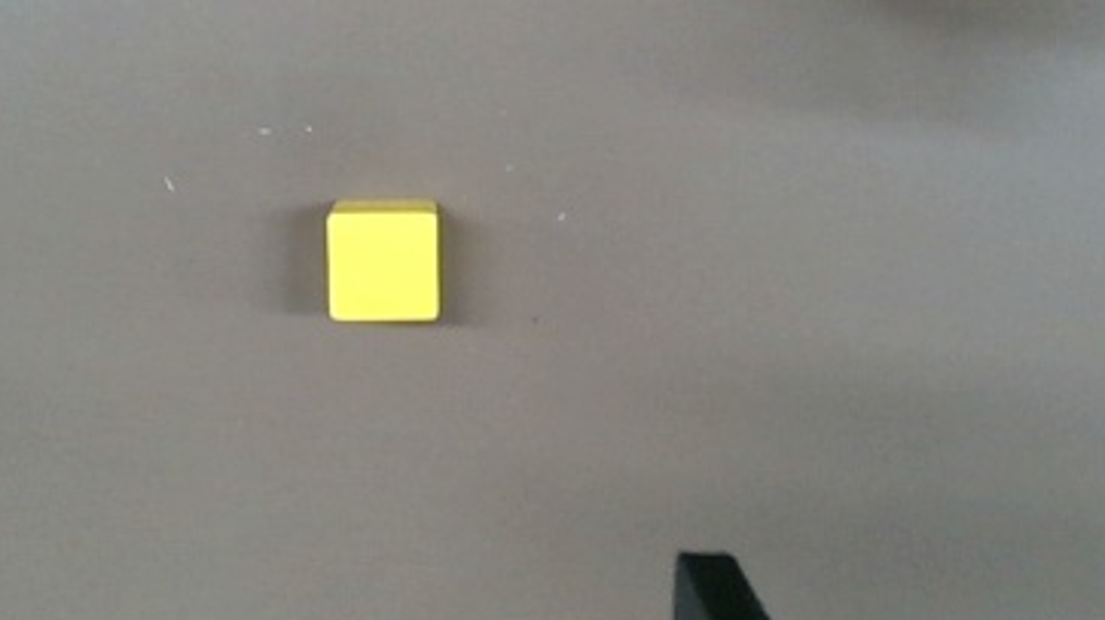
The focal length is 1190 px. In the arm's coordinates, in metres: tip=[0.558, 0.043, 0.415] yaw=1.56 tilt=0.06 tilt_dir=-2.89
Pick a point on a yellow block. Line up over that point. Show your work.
Yellow block: pixel (386, 267)
Spot straight below the gripper: (399, 237)
Offset right in the picture ≈ -0.006 m
Offset up in the picture ≈ -0.013 m
Picture right, in the arm's axes = (cos(yaw), sin(yaw)) = (cos(1.56), sin(1.56)) = (0.011, 1.000)
Picture up, in the arm's axes = (-sin(yaw), cos(yaw)) = (-1.000, 0.011)
Move = offset right · picture right + offset up · picture up = -0.006 · (0.011, 1.000) + (-0.013) · (-1.000, 0.011) = (0.013, -0.006) m
Target = tip + move = (0.558, 0.043) + (0.013, -0.006) = (0.571, 0.037) m
Distance to move = √(0.013² + (-0.006)²) = 0.014 m
Lined up before moving (within 0.02 m)? 0.014 < 0.02, so yes
